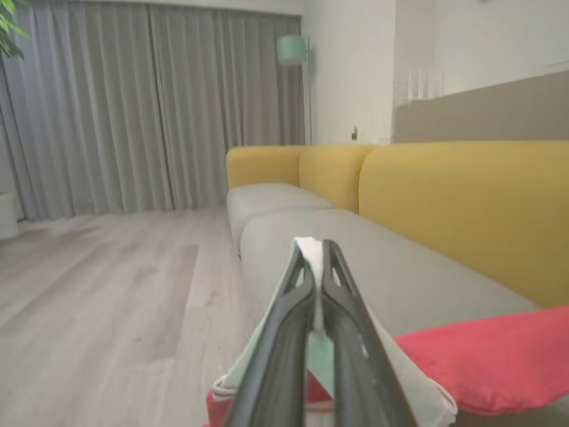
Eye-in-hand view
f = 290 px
Operator: how far is the point at (0, 283) from the point at (133, 200) in real life
Measure in centimetres.
Robot: Around 178 centimeters.
Operator: Tell me the distance between the camera and the point at (133, 200). Measure in centimetres.
Robot: 334 centimeters, roughly.
Operator: What's the depth to the point at (555, 42)? Measure in centimetres.
Robot: Around 98 centimeters.
